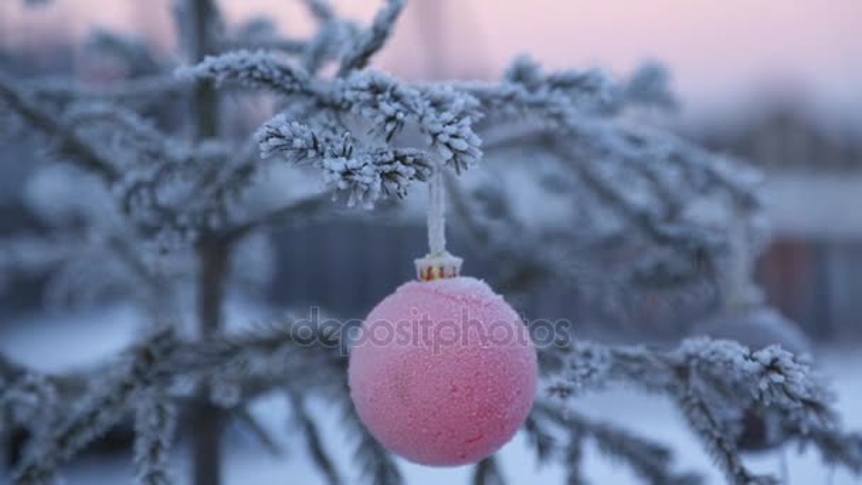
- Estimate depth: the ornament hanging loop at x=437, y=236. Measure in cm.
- 38 centimetres.
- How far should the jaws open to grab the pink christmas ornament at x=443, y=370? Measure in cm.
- 6 centimetres.
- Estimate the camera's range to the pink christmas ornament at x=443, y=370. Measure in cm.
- 36 centimetres.
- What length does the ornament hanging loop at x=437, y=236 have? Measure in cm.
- 4 centimetres.
